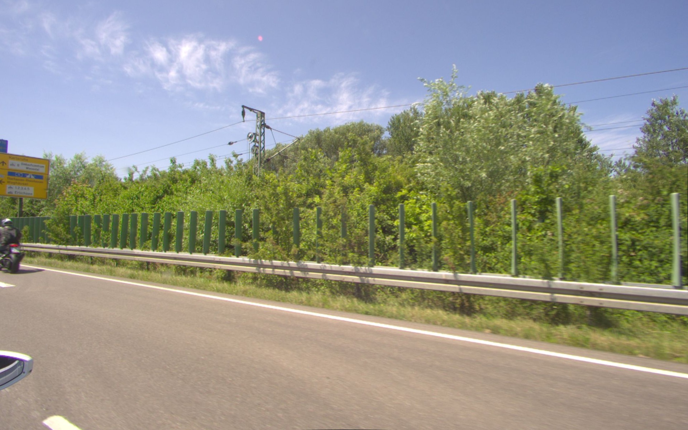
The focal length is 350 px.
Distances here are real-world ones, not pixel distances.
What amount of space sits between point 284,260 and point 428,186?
4.04 meters

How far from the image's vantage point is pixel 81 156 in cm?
2389

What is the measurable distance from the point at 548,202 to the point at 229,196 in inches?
367

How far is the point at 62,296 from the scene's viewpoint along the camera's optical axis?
297 inches

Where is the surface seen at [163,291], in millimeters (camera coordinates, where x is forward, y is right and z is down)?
(8132, -4189, 1555)

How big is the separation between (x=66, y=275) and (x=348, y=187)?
8973mm

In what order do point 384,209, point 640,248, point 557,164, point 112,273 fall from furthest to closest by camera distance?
point 112,273 > point 384,209 > point 557,164 > point 640,248

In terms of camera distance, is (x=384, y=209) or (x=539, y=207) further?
(x=384, y=209)

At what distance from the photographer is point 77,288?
8406 mm

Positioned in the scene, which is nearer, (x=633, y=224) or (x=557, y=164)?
(x=633, y=224)

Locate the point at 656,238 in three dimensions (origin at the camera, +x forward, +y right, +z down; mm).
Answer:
(6514, 5772, 300)

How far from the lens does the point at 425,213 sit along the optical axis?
971 centimetres

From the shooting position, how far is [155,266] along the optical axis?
11.6 meters

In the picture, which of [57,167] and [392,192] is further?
[57,167]

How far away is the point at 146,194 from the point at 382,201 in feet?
40.9

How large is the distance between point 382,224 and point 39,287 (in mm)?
8710

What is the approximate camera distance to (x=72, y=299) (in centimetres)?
718

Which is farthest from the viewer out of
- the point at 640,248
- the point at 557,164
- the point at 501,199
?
the point at 501,199

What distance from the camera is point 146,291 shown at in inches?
320

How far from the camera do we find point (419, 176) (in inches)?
359

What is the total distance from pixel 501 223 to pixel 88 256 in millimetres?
14862

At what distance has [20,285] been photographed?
8.84 metres

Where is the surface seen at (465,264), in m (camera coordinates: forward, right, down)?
(6.28, 2.16, 0.75)
